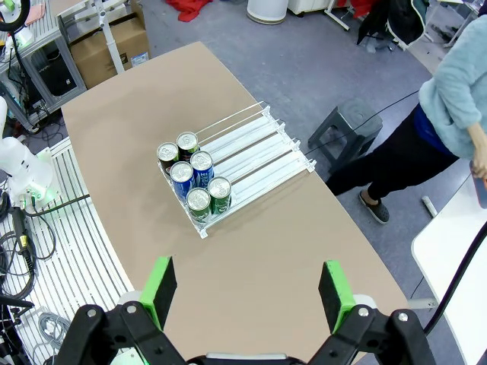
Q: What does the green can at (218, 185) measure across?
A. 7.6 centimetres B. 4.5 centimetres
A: B
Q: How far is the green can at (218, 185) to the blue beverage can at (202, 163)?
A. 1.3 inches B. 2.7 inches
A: B
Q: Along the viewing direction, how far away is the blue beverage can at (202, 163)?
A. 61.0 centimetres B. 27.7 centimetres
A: A
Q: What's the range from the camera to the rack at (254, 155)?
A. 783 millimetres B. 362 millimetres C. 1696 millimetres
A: A
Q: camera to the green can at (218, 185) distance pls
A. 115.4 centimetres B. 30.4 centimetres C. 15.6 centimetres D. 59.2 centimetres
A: D
